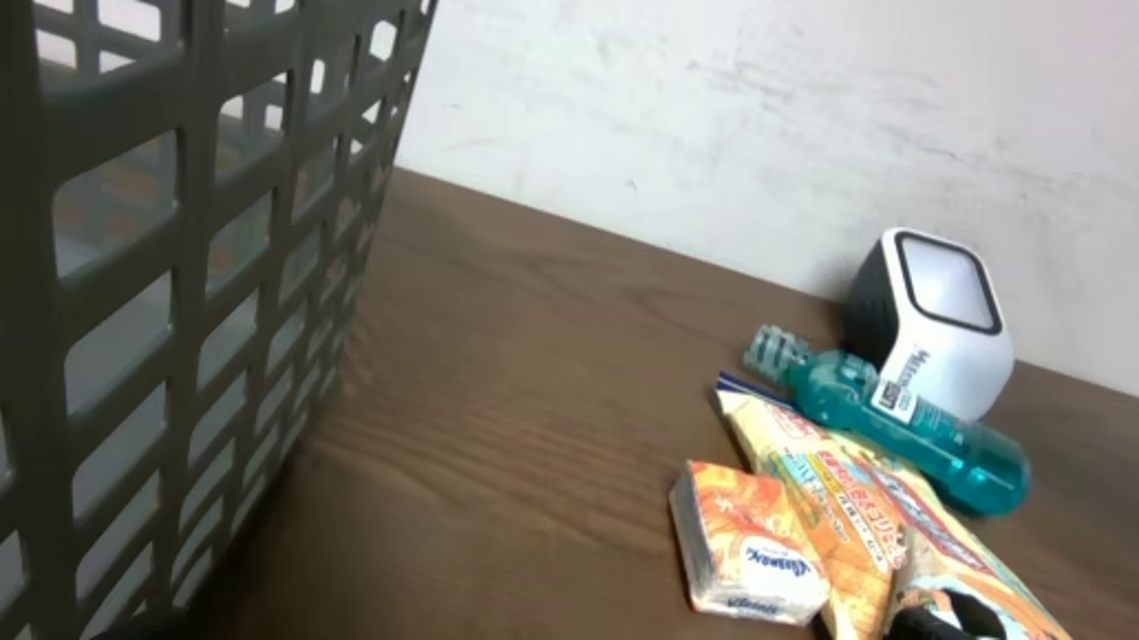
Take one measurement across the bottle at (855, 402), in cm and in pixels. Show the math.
Physical size: about 18.6 cm
Edge pixels: (752, 346), (1024, 494)
Size in pixels = sqrt((1024 - 752)^2 + (494 - 346)^2) = 310 px
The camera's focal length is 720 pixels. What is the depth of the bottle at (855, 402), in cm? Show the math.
Distance from the camera = focal length * physical size / size in pixels = 720 * 18.6 / 310 = 43.2 cm
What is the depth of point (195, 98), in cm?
9.9
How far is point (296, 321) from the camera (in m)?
0.216
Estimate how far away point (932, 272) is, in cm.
50.4
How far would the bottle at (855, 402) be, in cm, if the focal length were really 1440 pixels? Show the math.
Distance from the camera = focal length * physical size / size in pixels = 1440 * 18.6 / 310 = 86.4 cm
